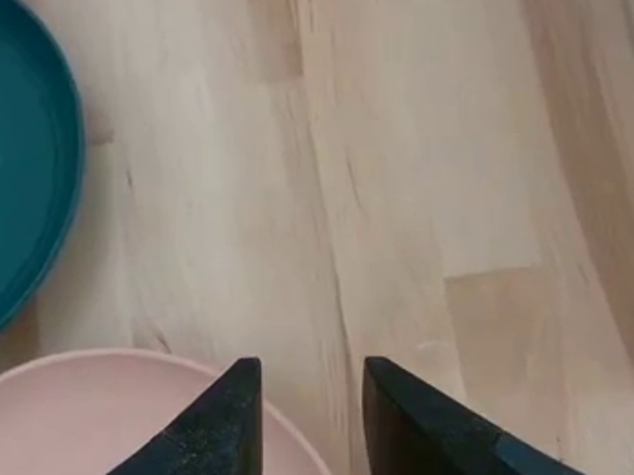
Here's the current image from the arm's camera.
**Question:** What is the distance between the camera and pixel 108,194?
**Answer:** 0.263 metres

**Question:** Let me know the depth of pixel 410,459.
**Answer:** 0.080 metres

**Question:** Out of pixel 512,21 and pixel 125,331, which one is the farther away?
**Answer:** Pixel 512,21

